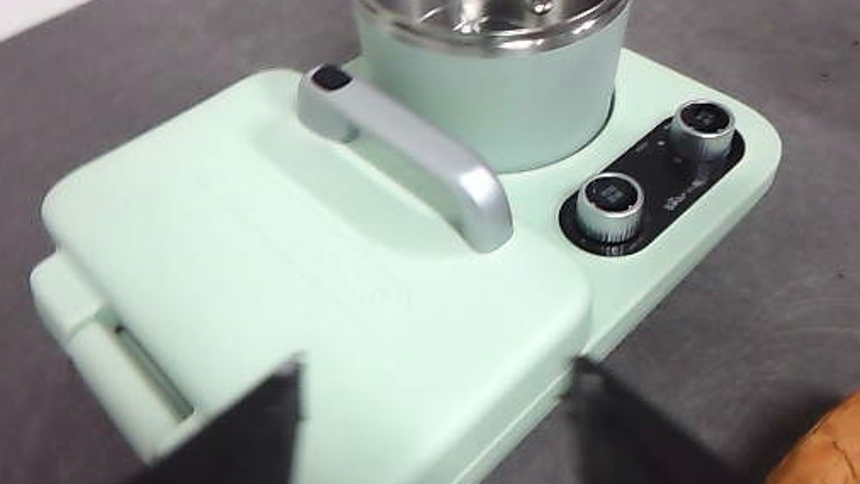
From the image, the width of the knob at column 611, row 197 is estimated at three centimetres.
